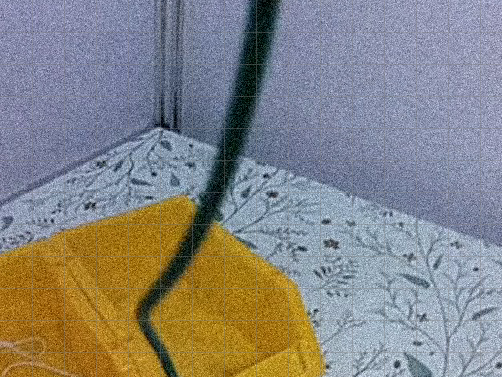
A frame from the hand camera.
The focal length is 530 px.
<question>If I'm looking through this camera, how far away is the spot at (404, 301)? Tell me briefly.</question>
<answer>Depth: 44.8 centimeters.</answer>
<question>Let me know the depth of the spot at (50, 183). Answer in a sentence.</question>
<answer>The spot at (50, 183) sits about 58.7 centimeters away.</answer>
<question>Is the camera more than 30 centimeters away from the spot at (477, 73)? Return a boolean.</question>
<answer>true</answer>
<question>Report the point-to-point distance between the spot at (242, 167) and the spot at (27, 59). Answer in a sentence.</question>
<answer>I'd say 28.4 centimeters.</answer>
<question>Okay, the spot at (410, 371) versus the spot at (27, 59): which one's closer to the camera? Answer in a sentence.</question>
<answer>The spot at (410, 371) is the nearer one.</answer>
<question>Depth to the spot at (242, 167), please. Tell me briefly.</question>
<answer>64.4 centimeters.</answer>
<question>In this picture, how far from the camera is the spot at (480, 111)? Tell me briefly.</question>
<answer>Roughly 54.1 centimeters.</answer>
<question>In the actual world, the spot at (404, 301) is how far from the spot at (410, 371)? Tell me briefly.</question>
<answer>Approximately 8.1 centimeters.</answer>
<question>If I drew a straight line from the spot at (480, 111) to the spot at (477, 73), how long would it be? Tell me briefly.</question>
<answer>Best guess: 4.3 centimeters.</answer>
